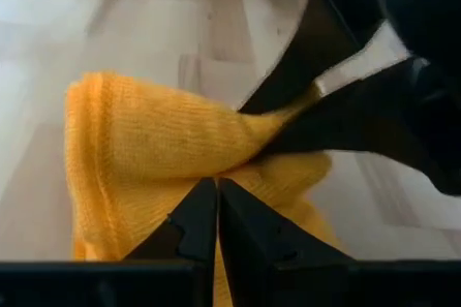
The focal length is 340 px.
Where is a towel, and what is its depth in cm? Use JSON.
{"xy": [154, 139], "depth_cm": 12.0}
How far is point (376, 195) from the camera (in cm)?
17.1
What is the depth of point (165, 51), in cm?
25.7
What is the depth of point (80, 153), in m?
0.121
